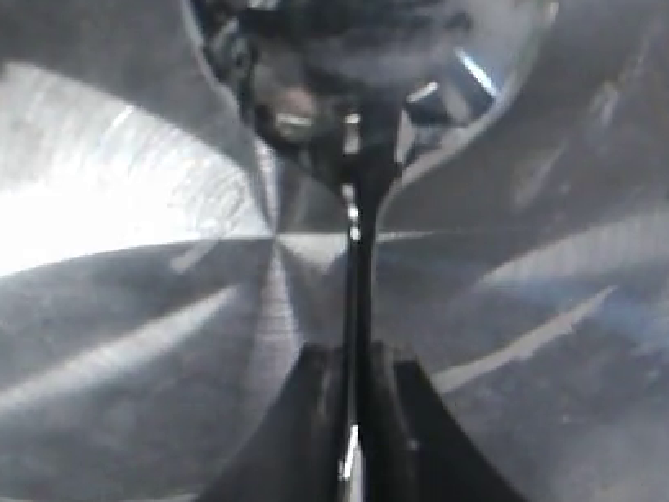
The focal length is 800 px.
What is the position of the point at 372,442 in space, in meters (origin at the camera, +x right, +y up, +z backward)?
(0.004, -0.022, -0.097)

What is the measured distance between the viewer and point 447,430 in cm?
9.2

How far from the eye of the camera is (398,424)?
9.3 cm

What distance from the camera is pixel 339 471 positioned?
0.308 feet

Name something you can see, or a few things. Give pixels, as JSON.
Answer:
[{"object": "spoon", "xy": [367, 12]}]

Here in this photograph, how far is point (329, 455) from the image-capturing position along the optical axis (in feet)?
0.288

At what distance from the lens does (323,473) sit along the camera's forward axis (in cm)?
8.4

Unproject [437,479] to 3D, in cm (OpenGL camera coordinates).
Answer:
(1.0, -2.3, -8.2)

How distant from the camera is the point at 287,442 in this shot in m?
0.090

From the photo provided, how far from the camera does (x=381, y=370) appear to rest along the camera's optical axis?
106 mm

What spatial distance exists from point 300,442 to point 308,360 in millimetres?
22

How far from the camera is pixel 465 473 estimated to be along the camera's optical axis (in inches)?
3.30
